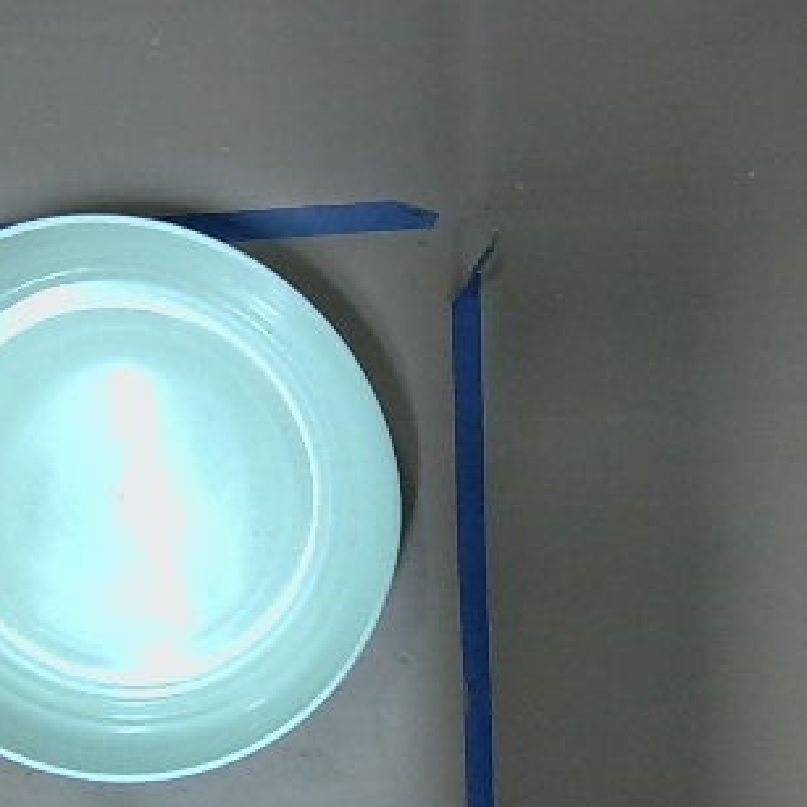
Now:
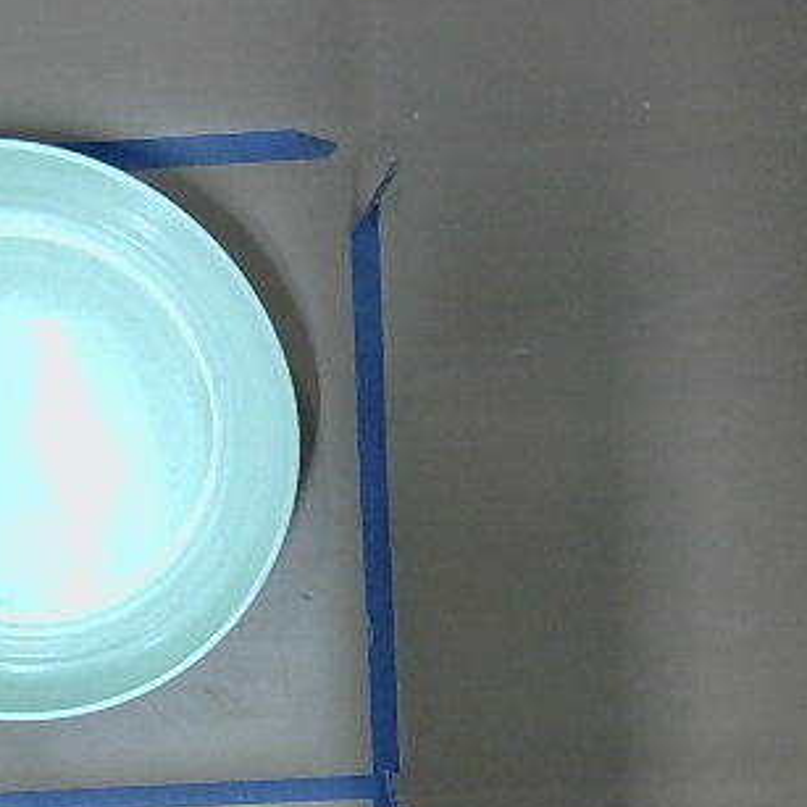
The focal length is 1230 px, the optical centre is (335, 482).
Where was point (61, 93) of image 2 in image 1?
[168, 166]
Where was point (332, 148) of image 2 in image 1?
[434, 219]
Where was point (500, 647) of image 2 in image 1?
[598, 713]
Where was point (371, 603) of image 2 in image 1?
[468, 667]
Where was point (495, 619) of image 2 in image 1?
[593, 684]
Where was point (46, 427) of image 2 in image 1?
[148, 492]
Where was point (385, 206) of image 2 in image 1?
[486, 275]
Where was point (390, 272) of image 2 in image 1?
[491, 340]
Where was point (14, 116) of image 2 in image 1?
[122, 190]
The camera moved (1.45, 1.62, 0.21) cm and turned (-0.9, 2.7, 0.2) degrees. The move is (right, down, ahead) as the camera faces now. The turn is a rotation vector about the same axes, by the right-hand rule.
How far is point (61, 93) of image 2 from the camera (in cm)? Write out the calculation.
In image 1: (168, 166)
Lens distortion: small
Corrected for the turn = (168, 166) rotated by (0.9, -2.7, -0.2) degrees = (107, 144)
Shift in y = 144 - 93 = 51 px
Pixels from centre = 144 - 482 = -338 px
Depth = (focal length × move down - pixels from centre × move ahead) / shift = (1230 × 1.62 - (-338) × 0.21) / 51 = (1992.6 - (-70.98)) / 51 = 2063.58 / 51 = 40.5 cm
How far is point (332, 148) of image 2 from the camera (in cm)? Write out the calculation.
In image 1: (434, 219)
Lens distortion: small
Corrected for the turn = (434, 219) rotated by (0.9, -2.7, -0.2) degrees = (375, 199)
Shift in y = 199 - 148 = 51 px
Pixels from centre = 199 - 482 = -283 px
Depth = (focal length × move down - pixels from centre × move ahead) / shift = (1230 × 1.62 - (-283) × 0.21) / 51 = (1992.6 - (-59.43)) / 51 = 2052.03 / 51 = 40.2 cm
